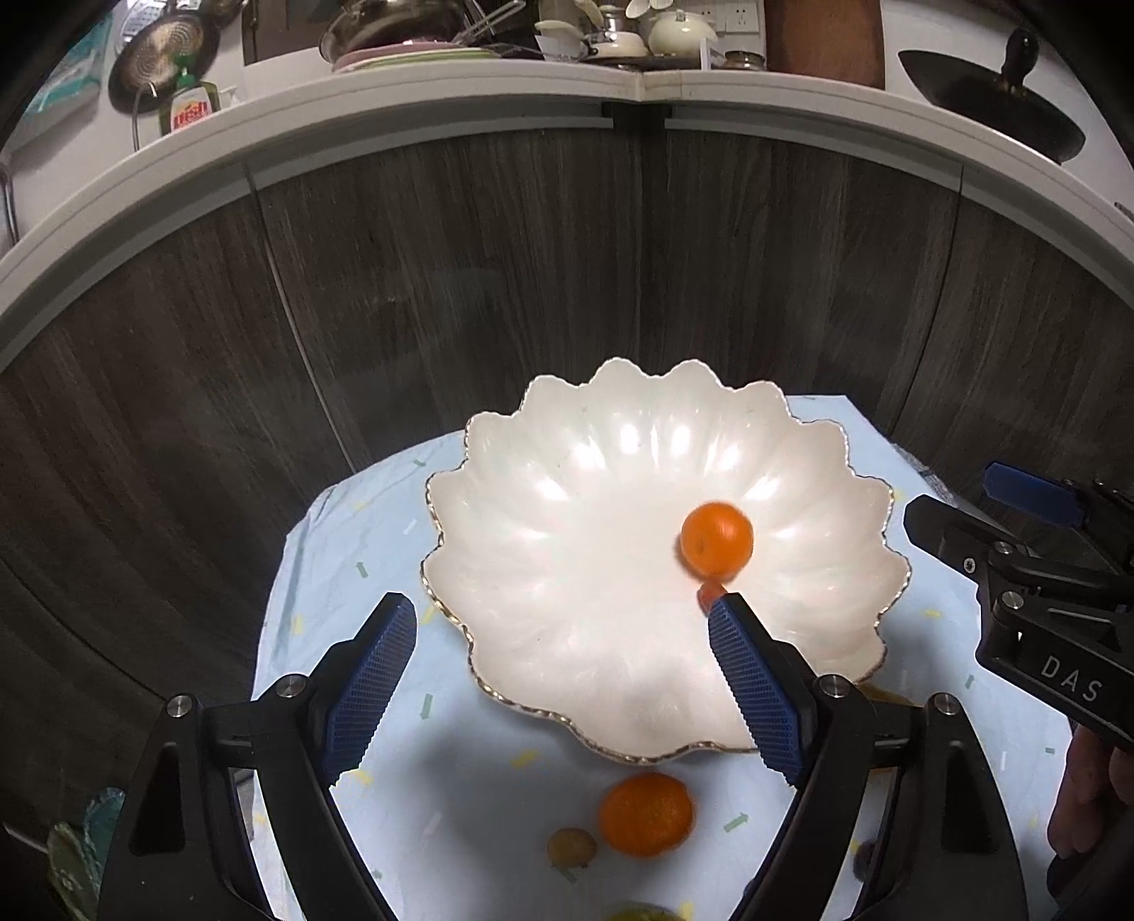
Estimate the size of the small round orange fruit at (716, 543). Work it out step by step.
True span ≈ 4.6 cm
Edges: (716, 501), (716, 579)
Span in the image = 579 − 501 = 78 px
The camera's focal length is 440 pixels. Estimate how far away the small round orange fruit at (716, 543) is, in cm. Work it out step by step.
Distance = focal length × true span / span in the image = 440 × 4.6 / 78 = 25.9 cm
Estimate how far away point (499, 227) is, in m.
0.38
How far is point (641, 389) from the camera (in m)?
0.33
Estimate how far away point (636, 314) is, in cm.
59.0
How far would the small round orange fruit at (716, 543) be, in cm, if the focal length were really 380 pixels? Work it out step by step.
Distance = focal length × true span / span in the image = 380 × 4.6 / 78 = 22.4 cm
